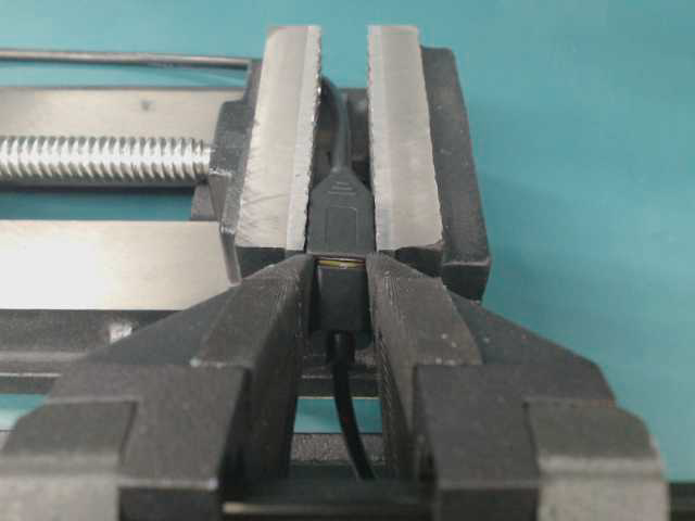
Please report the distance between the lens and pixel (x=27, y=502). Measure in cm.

6.8

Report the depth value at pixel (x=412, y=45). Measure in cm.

23.8

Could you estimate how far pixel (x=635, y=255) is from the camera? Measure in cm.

25.3

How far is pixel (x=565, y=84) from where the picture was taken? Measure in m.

0.334

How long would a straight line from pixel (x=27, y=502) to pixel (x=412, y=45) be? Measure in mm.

204

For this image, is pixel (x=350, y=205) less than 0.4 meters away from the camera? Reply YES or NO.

YES.

